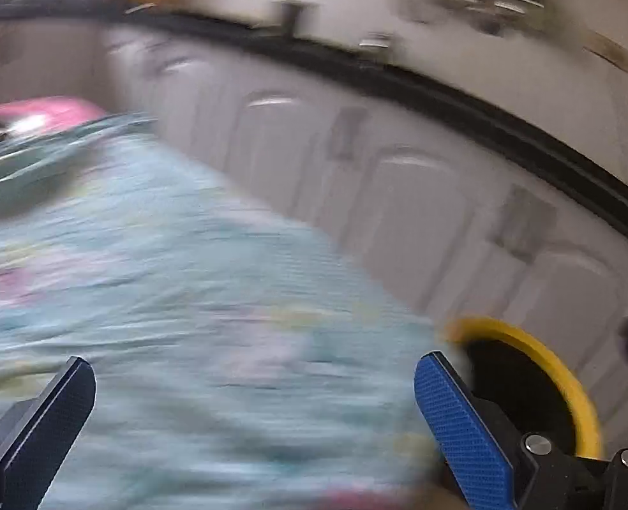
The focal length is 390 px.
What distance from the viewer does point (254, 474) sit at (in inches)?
7.33

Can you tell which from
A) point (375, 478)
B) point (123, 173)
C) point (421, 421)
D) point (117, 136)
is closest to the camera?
point (375, 478)

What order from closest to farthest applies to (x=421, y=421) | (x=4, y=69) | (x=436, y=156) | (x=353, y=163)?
(x=421, y=421) → (x=436, y=156) → (x=353, y=163) → (x=4, y=69)

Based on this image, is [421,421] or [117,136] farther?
[117,136]

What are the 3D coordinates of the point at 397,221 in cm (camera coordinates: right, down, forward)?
(18.6, -7.3, 86.1)

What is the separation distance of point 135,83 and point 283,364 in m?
1.33

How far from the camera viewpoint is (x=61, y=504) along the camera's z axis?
12.8cm

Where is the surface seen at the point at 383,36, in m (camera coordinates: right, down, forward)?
(0.248, -0.701, 1.123)

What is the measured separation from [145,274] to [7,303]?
0.11 metres

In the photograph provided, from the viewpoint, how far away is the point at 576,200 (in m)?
0.62

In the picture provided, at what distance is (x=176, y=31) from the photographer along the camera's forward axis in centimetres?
105.0

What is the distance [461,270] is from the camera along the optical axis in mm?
807

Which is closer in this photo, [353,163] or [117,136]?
[117,136]

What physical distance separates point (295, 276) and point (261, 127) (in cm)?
72.8

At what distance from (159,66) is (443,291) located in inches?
43.54

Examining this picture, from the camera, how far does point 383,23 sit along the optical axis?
1245 mm

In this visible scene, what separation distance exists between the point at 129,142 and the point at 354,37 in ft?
3.78

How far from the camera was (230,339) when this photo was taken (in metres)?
0.27

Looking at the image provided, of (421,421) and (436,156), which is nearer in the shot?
(421,421)

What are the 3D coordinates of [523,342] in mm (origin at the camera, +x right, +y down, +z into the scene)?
(311, 125, 509)

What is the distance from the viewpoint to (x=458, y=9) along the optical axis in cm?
108.6

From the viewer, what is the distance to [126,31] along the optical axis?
1.17 meters

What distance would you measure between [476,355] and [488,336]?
0.03 meters
